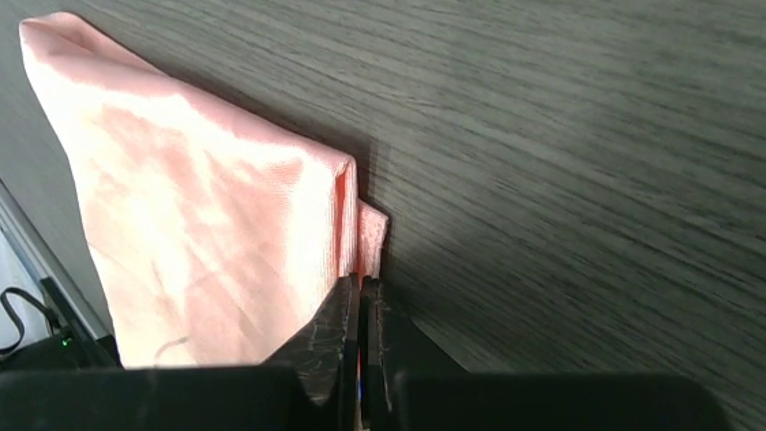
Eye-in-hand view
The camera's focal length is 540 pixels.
[request] From the tips of the fingers, how far is it to the cloth at <225, 220>, in inches?
[reply] Approx. 2.9 inches.
